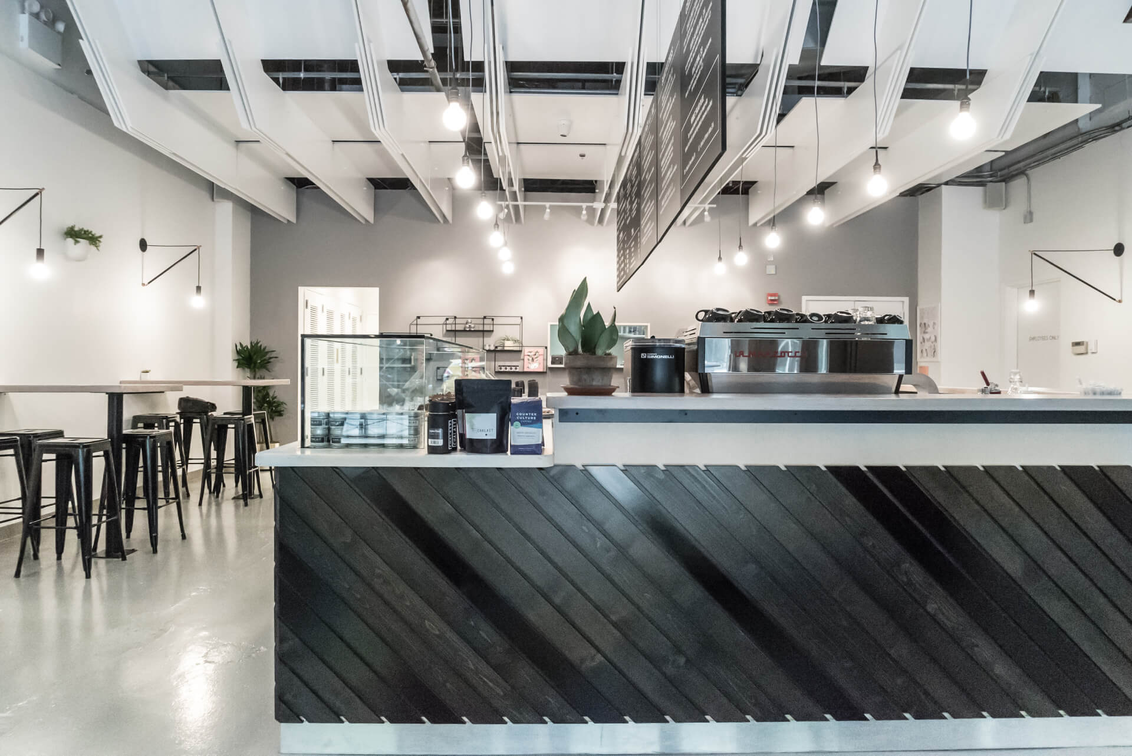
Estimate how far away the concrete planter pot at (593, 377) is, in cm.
219.7
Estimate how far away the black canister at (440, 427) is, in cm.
213.1
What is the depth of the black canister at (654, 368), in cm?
236.5
